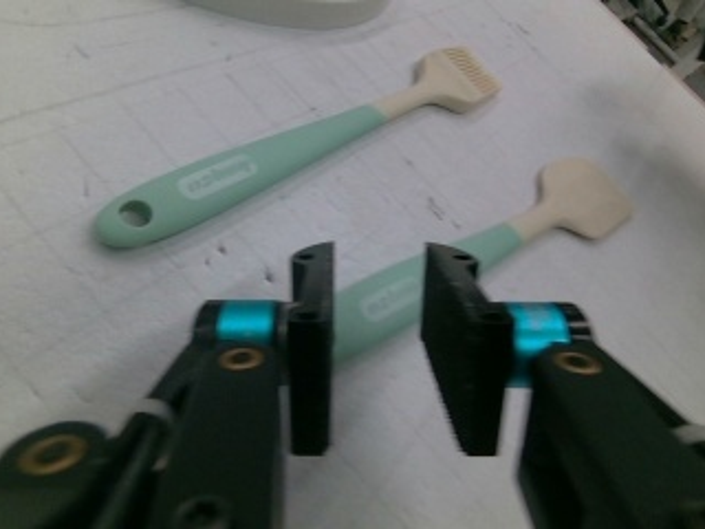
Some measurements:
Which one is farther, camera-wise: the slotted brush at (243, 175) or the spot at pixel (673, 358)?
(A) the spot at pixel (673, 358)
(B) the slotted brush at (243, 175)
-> A
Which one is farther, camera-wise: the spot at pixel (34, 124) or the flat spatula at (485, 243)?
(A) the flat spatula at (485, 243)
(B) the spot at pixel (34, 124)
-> A
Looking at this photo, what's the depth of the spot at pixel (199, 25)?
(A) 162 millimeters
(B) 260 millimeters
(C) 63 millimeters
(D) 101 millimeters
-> A
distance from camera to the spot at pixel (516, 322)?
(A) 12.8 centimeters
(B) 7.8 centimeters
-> B
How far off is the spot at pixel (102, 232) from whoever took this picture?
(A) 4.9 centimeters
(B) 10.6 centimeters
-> B
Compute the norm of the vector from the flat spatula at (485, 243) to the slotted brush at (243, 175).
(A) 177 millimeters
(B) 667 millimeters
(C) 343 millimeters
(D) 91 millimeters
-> D
